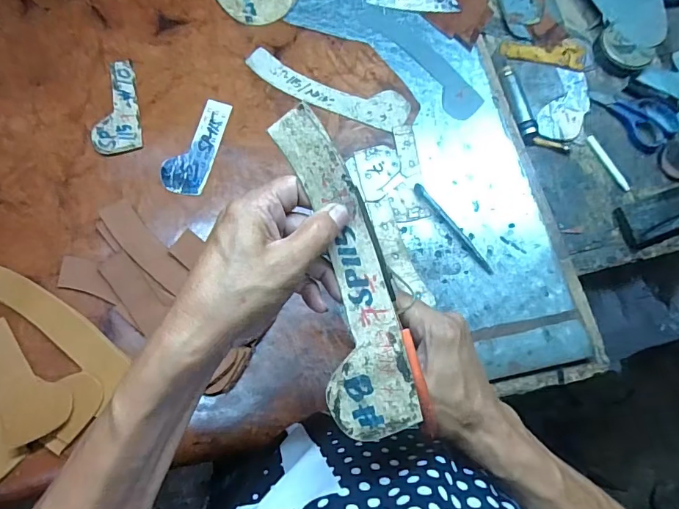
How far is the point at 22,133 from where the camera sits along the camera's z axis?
1.660ft

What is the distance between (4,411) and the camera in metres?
0.43

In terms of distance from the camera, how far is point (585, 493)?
32.1 centimetres

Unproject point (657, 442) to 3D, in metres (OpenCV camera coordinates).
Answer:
(0.922, 0.547, 1.364)

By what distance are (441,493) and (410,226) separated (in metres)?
0.31

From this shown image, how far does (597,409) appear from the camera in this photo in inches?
55.51

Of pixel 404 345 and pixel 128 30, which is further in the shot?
pixel 128 30

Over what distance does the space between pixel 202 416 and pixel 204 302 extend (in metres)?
0.25

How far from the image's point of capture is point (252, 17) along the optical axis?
58.4 cm

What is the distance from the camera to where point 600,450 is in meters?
1.39

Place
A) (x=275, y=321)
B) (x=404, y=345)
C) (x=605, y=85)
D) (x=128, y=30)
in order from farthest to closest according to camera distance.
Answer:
(x=605, y=85), (x=128, y=30), (x=275, y=321), (x=404, y=345)

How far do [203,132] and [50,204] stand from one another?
186mm

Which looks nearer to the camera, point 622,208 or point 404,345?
point 404,345

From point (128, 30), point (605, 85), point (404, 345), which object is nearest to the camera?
point (404, 345)

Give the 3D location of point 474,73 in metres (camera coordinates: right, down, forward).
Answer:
(0.175, -0.236, 0.604)

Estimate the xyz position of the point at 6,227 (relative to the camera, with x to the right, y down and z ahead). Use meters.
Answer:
(-0.357, -0.029, 0.478)

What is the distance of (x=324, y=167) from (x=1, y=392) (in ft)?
1.29

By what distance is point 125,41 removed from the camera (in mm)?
554

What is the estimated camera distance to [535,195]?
56.0cm

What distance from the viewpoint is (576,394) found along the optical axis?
56.11 inches

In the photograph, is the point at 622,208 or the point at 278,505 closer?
the point at 278,505

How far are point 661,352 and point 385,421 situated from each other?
1.46 m

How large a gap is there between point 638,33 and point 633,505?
4.395 feet
